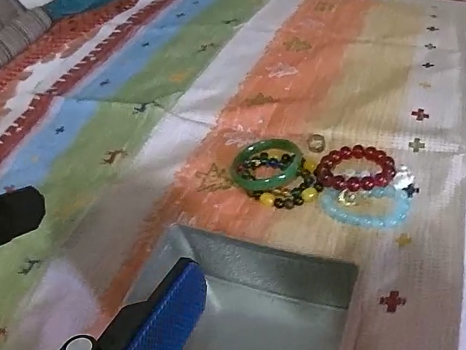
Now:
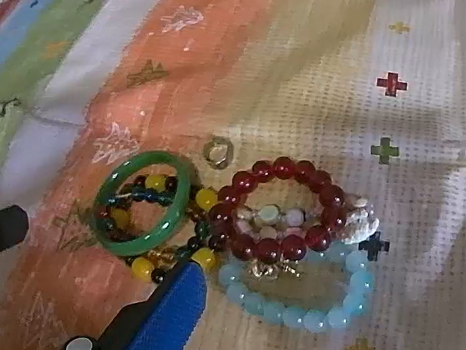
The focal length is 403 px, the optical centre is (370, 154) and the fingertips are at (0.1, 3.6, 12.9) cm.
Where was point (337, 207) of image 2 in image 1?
[390, 169]
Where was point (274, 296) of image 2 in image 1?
[353, 212]
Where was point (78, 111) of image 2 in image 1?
[210, 115]
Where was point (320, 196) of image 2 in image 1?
[380, 164]
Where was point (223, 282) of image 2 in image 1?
[321, 204]
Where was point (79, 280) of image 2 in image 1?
[217, 206]
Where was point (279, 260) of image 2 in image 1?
[358, 191]
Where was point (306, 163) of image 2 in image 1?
[371, 148]
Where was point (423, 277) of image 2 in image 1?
[438, 205]
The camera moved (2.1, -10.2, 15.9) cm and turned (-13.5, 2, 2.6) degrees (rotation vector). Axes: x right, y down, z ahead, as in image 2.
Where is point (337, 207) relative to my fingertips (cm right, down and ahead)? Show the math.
Match in image 1: (390, 169)
Lens distortion: small
Without the rotation = (390, 169) rotated by (13.5, -2, -2.6) degrees = (375, 72)
Disparity in y = 72 - 207 = -135 px
Pixels from centre = 72 - 154 = -82 px
Depth = (focal length × move down - pixels from centre × move ahead) / disparity = (403 × (-10.2) - (-82) × 15.9) / (-135) = (-4110.6 - (-1303.8)) / (-135) = -2806.8 / (-135) = 20.8 cm
Right of the camera = (x - centre x) × depth / focal length = (337 - 370) × 20.8 / 403 = -1.7 cm
Down from the camera = (y - centre y) × depth / focal length = (207 - 154) × 20.8 / 403 = 2.7 cm
Offset = (right, down, depth) - fingertips = (-1.7, 2.7, 20.8) - (0.1, 3.6, 12.9) = (-1.8, -0.9, 7.9) cm
Is that point where the fingertips would close? no
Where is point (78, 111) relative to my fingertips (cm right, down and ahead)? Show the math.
Match in image 1: (210, 115)
Lens distortion: too large to triangulate
Depth ≈ 24.7 cm
Right of the camera ≈ -22.3 cm
Down from the camera ≈ -3.3 cm
Offset = (right, down, depth) - fingertips = (-22.3, -3.3, 24.7) - (0.1, 3.6, 12.9) = (-22.4, -6.9, 11.8) cm
Is that point where the fingertips would close? no
